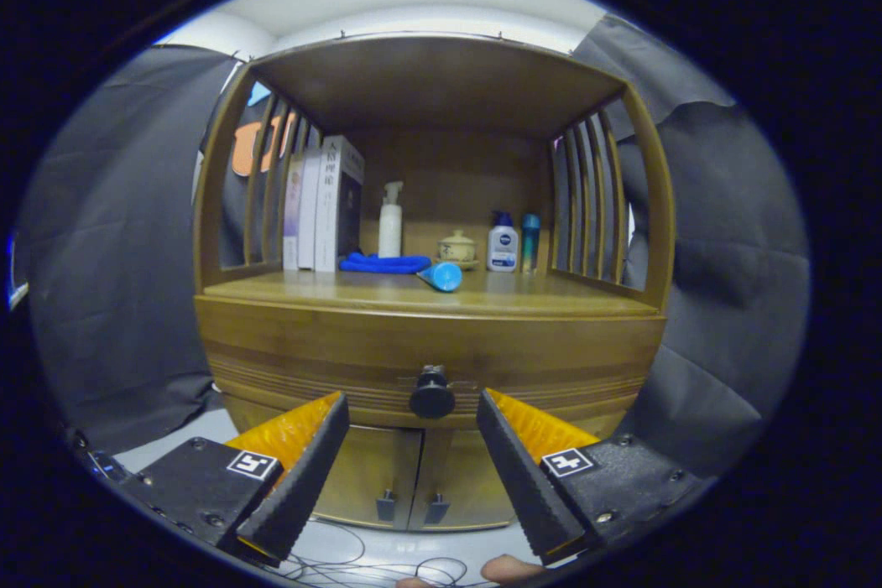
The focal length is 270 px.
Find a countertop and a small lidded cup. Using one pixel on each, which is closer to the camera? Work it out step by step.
Countertop: at (540, 300), depth: about 25.9 cm
Small lidded cup: at (456, 248), depth: about 48.7 cm
Compare the depths: 25.9 < 48.7
Answer: countertop
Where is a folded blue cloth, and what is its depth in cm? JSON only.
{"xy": [382, 263], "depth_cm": 43.3}
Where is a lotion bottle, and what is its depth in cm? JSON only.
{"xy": [503, 242], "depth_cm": 52.0}
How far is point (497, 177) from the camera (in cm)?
52.4
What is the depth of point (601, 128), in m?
0.272
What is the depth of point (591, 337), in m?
0.219
